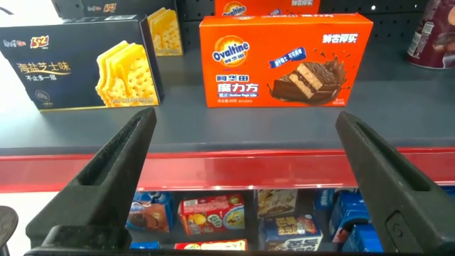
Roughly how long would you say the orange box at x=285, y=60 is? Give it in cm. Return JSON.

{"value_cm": 17.2}

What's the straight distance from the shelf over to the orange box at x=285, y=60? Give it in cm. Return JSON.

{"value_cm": 11.4}

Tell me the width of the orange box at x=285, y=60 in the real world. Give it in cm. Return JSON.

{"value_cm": 10.2}

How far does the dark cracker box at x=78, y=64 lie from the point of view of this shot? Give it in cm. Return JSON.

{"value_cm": 26.0}

